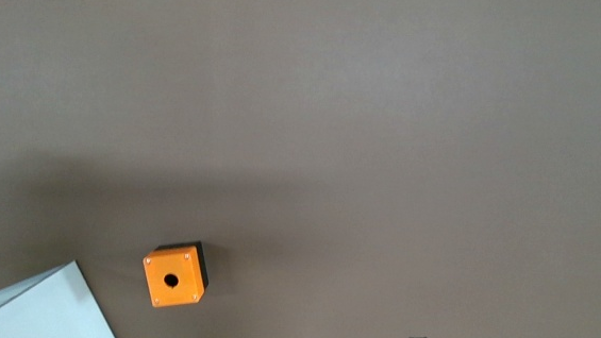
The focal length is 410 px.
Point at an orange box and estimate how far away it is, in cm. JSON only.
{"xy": [176, 270], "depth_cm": 60.9}
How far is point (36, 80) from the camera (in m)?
0.62
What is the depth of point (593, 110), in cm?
62.4
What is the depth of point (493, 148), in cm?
63.6
